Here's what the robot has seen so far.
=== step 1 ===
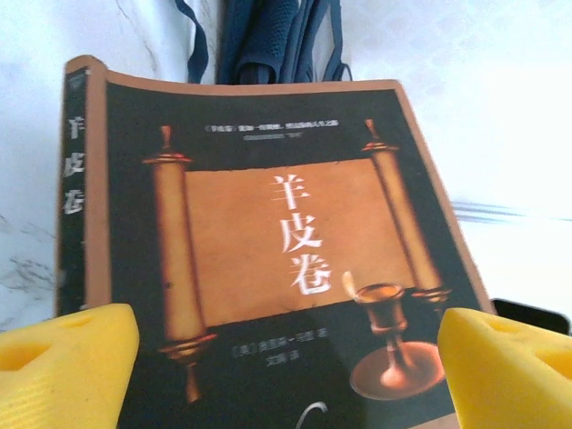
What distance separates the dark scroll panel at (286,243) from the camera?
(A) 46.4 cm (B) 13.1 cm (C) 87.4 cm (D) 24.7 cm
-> B
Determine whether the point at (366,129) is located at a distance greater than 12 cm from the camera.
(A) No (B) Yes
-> B
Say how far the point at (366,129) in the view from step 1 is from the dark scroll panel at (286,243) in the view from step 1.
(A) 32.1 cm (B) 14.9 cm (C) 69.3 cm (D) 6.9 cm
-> D
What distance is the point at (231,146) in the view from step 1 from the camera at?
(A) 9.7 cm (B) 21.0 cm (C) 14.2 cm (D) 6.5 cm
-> C
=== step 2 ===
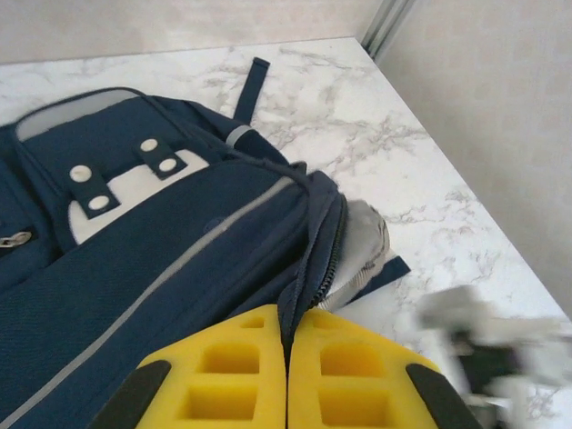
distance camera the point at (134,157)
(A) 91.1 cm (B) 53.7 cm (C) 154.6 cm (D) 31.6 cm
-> D
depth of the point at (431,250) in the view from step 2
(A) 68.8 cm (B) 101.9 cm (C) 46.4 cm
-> C
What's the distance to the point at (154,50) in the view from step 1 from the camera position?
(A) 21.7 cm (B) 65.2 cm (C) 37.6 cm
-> A
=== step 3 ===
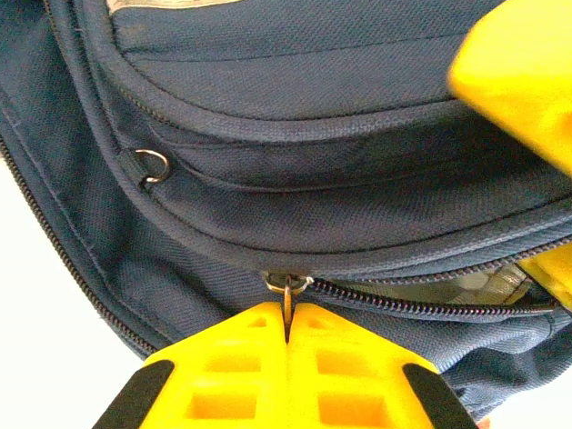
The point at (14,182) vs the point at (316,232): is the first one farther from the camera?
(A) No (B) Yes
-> B
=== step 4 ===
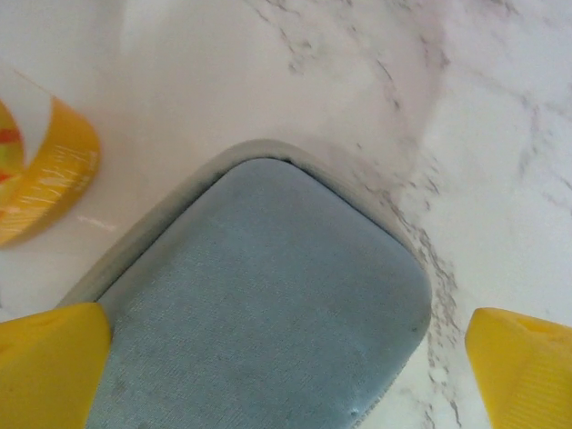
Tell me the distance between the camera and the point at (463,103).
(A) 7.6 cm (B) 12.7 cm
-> B
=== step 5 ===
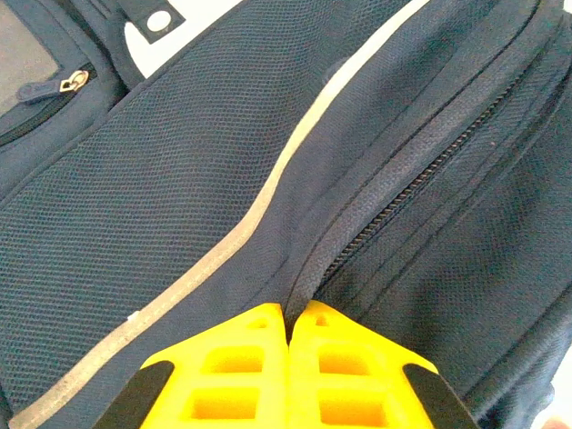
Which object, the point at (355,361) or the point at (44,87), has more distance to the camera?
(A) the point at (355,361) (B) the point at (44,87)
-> B
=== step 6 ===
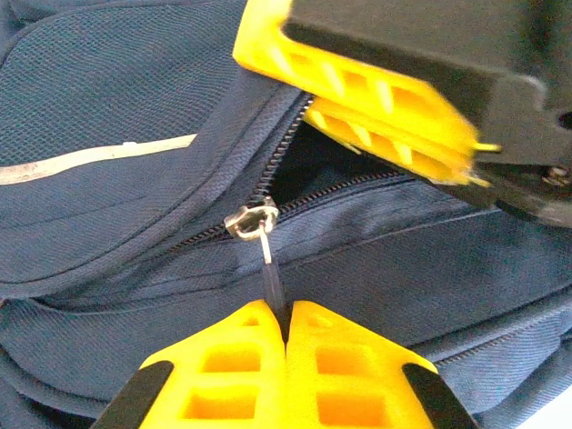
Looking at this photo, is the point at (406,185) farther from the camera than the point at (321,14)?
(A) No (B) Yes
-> B
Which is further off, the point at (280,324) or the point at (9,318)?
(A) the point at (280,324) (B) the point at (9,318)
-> B
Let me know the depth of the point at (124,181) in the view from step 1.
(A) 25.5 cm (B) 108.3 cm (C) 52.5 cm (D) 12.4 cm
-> D
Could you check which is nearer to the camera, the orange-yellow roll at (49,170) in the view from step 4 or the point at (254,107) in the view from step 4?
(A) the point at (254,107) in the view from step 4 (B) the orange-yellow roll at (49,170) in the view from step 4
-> B
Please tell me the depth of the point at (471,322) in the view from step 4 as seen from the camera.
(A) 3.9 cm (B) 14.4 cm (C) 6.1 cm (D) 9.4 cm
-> D
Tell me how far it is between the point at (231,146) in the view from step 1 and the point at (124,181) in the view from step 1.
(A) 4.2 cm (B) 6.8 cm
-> A
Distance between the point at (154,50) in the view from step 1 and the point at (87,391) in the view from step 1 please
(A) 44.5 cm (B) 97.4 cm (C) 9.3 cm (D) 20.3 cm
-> D
